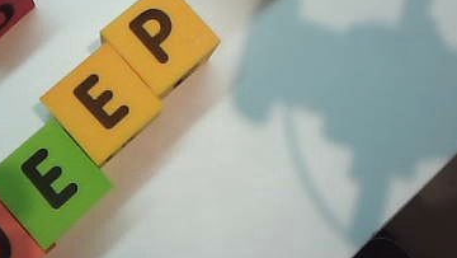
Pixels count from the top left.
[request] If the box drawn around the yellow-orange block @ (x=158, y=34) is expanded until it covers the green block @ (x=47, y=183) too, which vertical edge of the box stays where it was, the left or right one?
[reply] right
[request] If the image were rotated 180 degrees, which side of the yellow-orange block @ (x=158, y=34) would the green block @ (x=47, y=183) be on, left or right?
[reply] right
